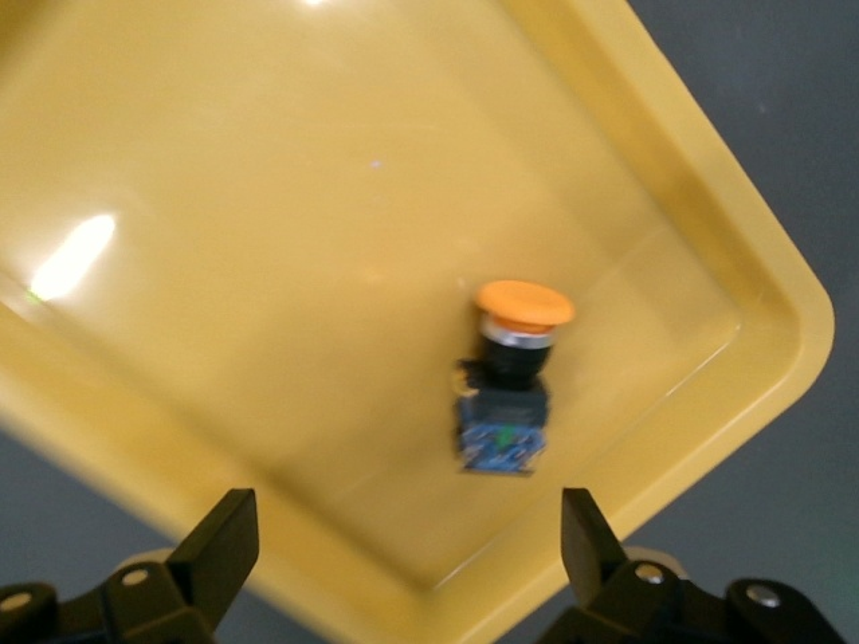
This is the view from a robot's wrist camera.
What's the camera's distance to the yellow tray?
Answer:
Approx. 21.0cm
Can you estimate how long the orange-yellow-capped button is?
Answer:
Approx. 4.0cm
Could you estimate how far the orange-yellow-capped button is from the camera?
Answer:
Approx. 20.6cm
